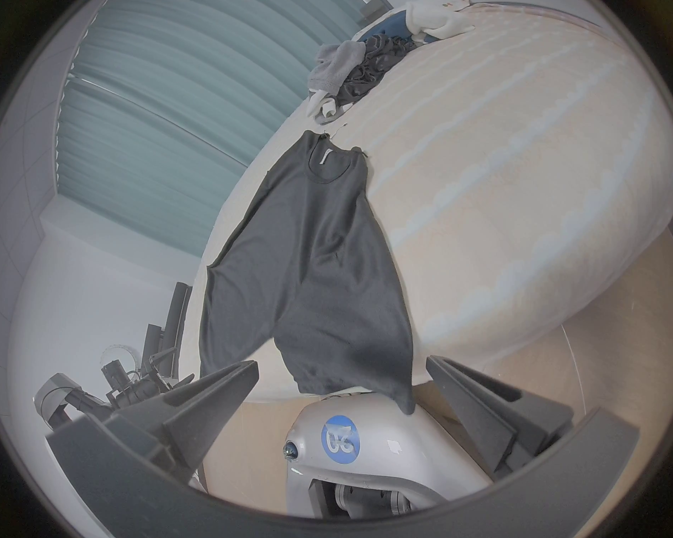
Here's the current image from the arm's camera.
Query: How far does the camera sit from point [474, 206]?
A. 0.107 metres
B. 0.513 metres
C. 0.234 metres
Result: A
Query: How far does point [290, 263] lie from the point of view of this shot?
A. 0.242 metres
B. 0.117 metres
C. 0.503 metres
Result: A
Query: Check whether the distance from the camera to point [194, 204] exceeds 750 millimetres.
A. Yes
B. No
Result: A
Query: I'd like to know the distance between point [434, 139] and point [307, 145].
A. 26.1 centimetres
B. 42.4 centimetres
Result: A
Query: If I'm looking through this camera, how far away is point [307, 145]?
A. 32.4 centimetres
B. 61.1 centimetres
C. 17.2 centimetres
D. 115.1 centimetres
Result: A
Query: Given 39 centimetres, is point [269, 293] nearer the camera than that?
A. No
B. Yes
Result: B
